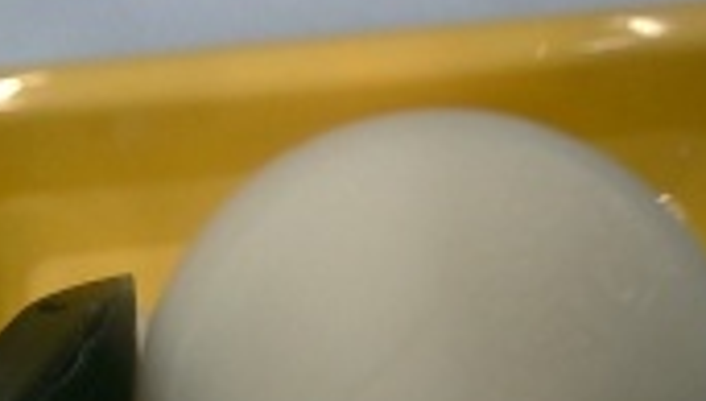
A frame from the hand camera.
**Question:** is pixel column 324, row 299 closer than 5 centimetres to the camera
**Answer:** No

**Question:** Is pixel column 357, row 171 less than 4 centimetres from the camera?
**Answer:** No

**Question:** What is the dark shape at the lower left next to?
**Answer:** It is next to the rounded, pale object.

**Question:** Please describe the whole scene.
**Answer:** A smooth, pale grey-white object with a curved outline fills much of the view, in front of a shiny yellow surface that looks like the side of a tray or dish. A dark, angular piece, probably a gripper finger, pokes in at the lower left. A plain bluish-grey area runs along the top, and the whole image is soft and blurry.

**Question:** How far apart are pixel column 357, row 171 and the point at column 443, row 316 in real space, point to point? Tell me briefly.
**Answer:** About 1.7 centimetres apart.

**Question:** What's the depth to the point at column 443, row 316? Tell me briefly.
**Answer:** The point at column 443, row 316 sits about 8.7 centimetres away.

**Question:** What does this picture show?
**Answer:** It is a blurry close-up of a smooth, rounded, pale grey-white object in front of a glossy yellow surface with a raised edge, with a dark shape at the lower left.

